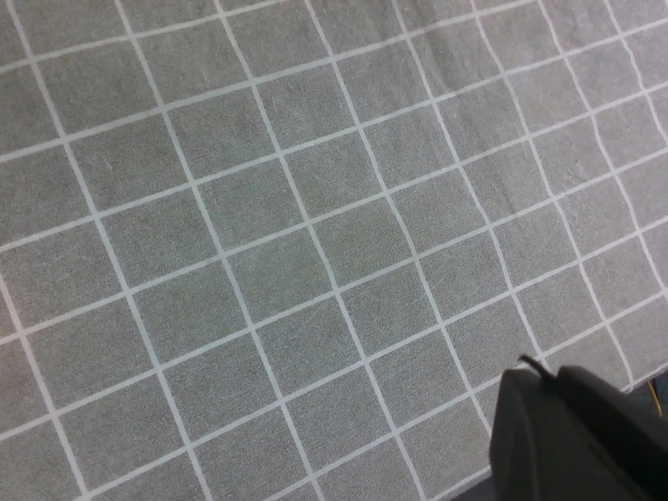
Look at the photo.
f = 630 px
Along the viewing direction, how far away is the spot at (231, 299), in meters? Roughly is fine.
0.31 meters

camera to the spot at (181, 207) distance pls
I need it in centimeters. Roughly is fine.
31 centimeters

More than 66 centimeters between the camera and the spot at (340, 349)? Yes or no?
No

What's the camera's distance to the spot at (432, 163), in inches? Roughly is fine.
14 inches

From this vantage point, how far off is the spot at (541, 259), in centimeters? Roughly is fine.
37 centimeters

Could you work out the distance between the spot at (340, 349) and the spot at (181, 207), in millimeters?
108 millimeters

